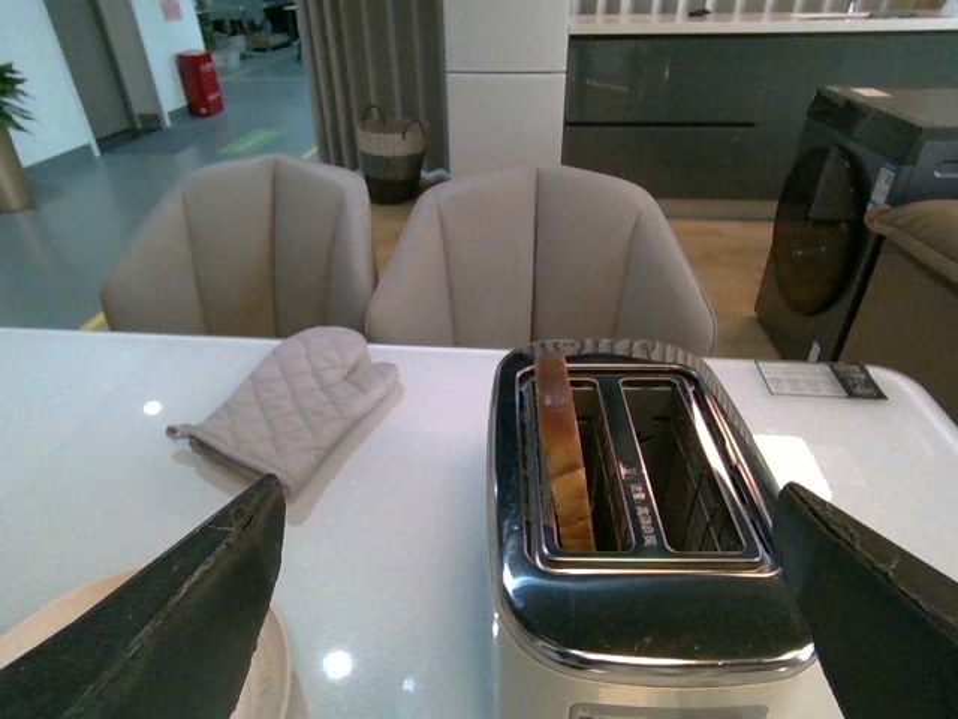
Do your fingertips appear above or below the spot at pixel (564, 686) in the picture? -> In the picture, the fingertips are above the spot at pixel (564, 686).
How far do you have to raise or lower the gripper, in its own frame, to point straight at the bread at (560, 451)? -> In gripper coordinates, the vertical correction needed to align with the bread at (560, 451) is 5 inches down.
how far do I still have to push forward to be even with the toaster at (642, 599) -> Around 4 inches to go.
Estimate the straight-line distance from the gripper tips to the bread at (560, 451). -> Around 8 inches, I'd say.
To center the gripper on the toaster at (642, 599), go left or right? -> Right, judging by the image.
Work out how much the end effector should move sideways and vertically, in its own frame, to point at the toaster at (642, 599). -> It's 3 inches to the right and 6 inches down in the gripper's frame.
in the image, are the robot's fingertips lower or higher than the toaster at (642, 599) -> The robot's fingertips are higher in the image.
